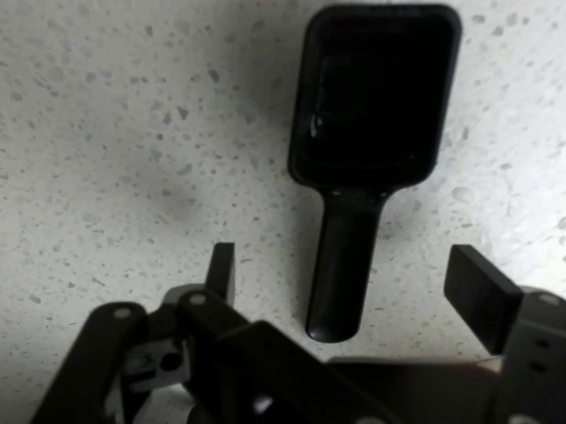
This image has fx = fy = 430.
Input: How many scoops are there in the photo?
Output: There is one scoop.
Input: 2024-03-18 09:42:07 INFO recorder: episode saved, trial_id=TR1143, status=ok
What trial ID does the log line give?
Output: The trial ID is TR1143.
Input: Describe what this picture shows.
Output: A scoop with a squarish bowl and a straight handle lies on a speckled surface, with a robot gripper's fingers reaching in from the bottom of the view.
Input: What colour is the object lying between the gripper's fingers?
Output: Black
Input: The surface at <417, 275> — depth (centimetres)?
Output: 19cm
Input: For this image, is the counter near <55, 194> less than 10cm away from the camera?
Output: No
